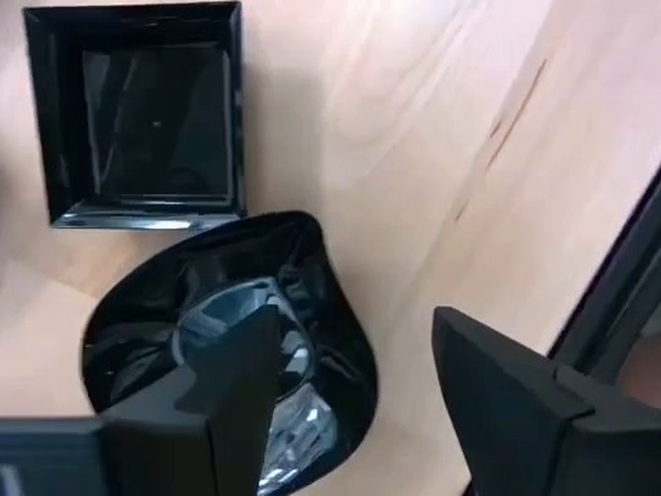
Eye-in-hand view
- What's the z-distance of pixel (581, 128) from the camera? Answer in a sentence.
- The depth at pixel (581, 128) is 13.8 centimeters.
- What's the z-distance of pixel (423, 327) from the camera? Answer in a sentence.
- The depth at pixel (423, 327) is 15.4 centimeters.
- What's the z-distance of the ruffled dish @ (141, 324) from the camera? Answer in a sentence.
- The depth at the ruffled dish @ (141, 324) is 13.0 centimeters.
